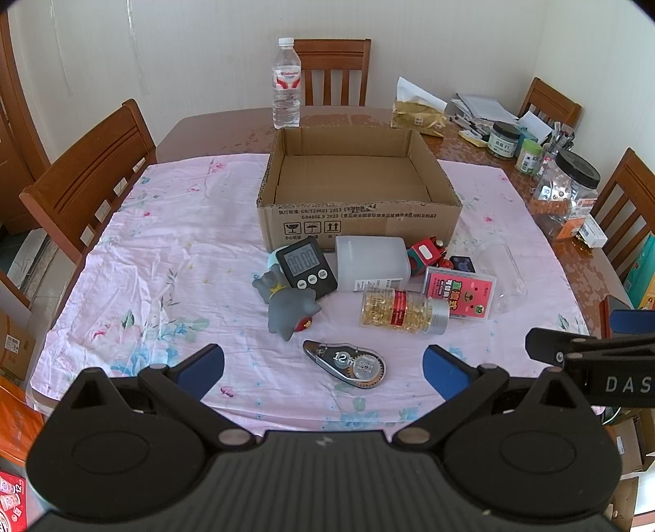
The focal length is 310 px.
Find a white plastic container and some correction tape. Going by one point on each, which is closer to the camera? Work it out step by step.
White plastic container: at (371, 262), depth ≈ 33.1 cm
Correction tape: at (348, 364), depth ≈ 29.0 cm
Depths: 29.0 < 33.1
Closer to the camera: correction tape
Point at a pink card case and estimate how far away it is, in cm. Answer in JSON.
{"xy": [461, 293], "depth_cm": 31.8}
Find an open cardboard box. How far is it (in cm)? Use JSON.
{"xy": [360, 221], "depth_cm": 35.5}
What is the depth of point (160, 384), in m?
0.08
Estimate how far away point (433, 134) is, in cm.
63.3
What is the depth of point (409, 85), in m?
0.57
